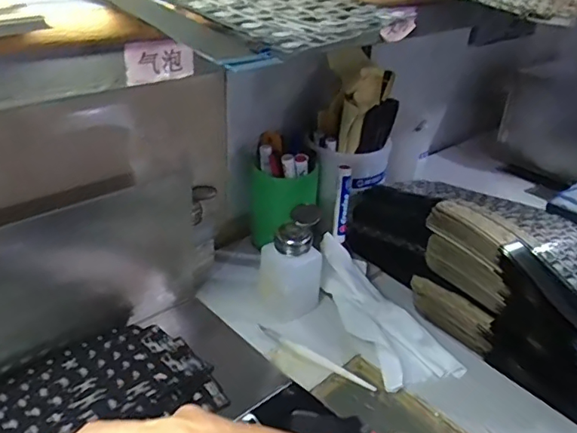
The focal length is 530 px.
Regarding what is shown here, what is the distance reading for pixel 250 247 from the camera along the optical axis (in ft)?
2.384

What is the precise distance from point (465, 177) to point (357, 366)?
0.583 meters

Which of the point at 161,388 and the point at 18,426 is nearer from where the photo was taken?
the point at 18,426

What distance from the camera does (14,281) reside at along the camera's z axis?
0.518 metres

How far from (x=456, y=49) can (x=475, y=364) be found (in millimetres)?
685

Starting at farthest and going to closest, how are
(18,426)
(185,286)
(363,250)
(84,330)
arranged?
(363,250), (185,286), (84,330), (18,426)

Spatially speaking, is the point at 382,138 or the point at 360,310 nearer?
the point at 360,310

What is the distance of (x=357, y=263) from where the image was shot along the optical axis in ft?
2.163

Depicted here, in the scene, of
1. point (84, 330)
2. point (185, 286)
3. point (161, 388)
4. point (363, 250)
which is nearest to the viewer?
point (161, 388)

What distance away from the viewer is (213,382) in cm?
51.4

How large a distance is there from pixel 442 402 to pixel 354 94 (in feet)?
1.223

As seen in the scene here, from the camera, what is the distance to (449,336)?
1.920 ft

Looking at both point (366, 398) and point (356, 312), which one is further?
point (356, 312)

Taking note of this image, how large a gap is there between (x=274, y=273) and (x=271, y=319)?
0.052 m

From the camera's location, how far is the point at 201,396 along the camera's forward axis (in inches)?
19.70

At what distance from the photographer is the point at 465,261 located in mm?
531

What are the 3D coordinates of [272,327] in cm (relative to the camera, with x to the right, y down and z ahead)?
(-1.8, 12.4, 58.6)

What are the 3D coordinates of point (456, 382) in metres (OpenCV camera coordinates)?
(0.171, 0.169, 0.532)

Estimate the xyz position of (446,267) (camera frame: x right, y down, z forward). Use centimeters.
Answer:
(16.6, 5.4, 55.1)

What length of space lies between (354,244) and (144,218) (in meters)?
0.271

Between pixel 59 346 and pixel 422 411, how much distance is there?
0.363 meters

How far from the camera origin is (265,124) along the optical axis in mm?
679

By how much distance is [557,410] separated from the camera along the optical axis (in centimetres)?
50.7
